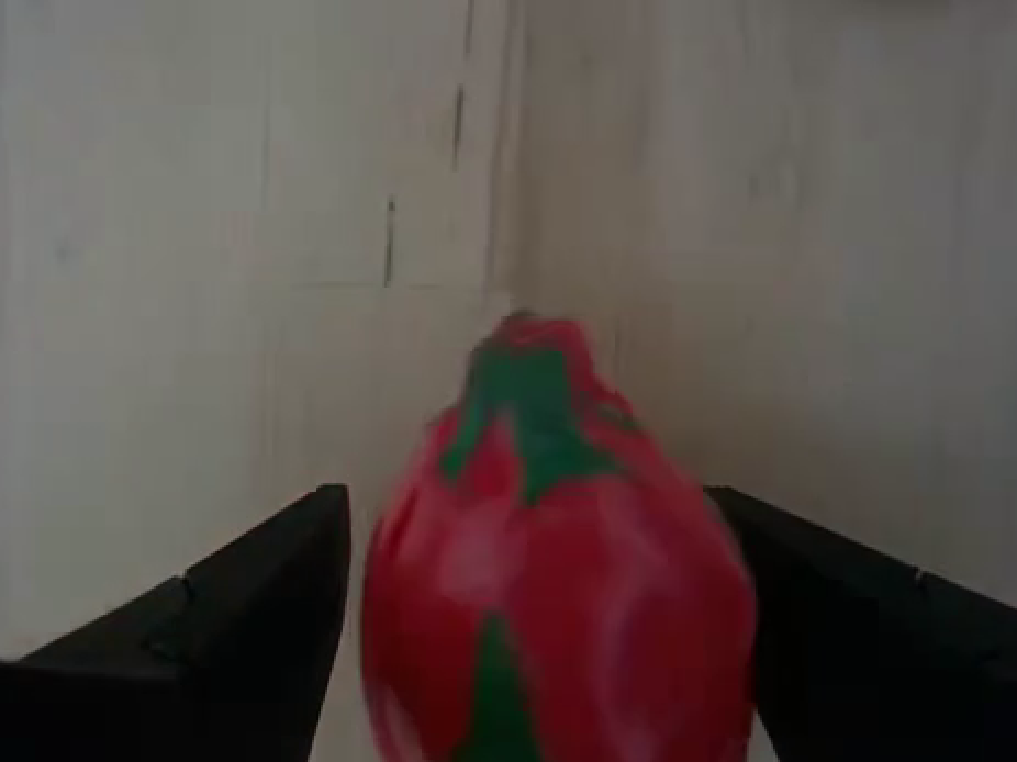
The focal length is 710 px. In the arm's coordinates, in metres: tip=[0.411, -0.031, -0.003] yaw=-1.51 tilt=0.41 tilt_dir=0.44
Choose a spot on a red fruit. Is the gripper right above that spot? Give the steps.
Red fruit: pixel (561, 600)
Where the gripper would land: (527, 526)
Gap right in the image: about 0.006 m
Gap up in the image: about -0.001 m
Image right, in the arm's axes = (cos(yaw), sin(yaw)) = (cos(-1.51), sin(-1.51)) = (0.061, -0.998)
Image up, in the arm's axes = (-sin(yaw), cos(yaw)) = (0.998, 0.061)
Move = gap right * image right + gap up * image up = 0.006 * (0.061, -0.998) + (-0.001) * (0.998, 0.061) = (-0.001, -0.006) m
Target = tip + move = (0.411, -0.031) + (-0.001, -0.006) = (0.410, -0.037) m
Distance to move = sqrt((-0.001)^2 + (-0.006)^2) = 0.006 m
Lined up (within 0.02 m)? 0.006 < 0.02, so yes
